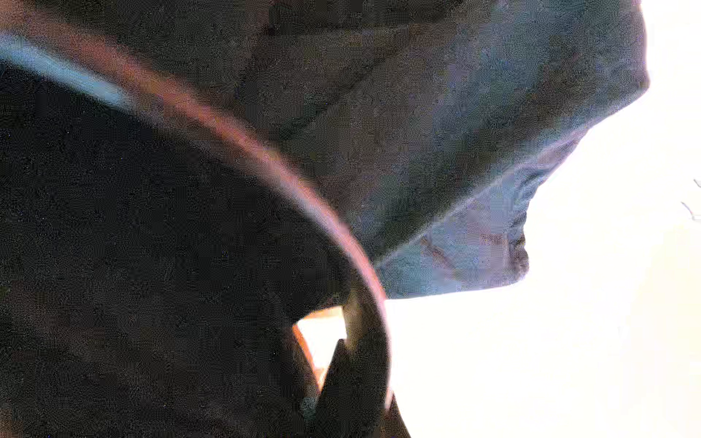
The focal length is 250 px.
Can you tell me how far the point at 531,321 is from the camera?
21.2 centimetres

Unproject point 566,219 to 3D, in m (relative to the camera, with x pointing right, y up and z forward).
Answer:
(0.160, -0.004, 0.183)

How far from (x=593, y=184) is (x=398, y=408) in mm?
221

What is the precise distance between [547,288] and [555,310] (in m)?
0.046

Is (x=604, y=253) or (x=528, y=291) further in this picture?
(x=604, y=253)

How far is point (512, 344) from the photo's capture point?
208 mm

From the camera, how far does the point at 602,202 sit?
20.3 centimetres

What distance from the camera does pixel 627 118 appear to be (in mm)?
177

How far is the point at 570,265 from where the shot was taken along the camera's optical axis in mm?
214

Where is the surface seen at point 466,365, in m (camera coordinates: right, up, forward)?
(0.084, -0.105, 0.181)

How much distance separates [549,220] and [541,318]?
0.337 ft

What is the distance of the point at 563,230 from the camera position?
0.612 ft

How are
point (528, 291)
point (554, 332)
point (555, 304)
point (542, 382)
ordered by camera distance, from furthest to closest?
point (542, 382) > point (554, 332) > point (555, 304) > point (528, 291)

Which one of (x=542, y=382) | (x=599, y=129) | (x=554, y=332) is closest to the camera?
(x=599, y=129)

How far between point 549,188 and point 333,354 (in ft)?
0.538

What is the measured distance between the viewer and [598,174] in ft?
0.606

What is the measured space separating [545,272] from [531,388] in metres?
0.164

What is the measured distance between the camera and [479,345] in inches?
7.09

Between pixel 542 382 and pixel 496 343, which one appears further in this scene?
pixel 542 382

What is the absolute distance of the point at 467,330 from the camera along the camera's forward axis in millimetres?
166

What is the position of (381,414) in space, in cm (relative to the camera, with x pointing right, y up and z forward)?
(0.7, -4.7, 6.1)

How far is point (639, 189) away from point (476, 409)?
245 mm

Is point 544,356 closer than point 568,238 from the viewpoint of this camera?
No
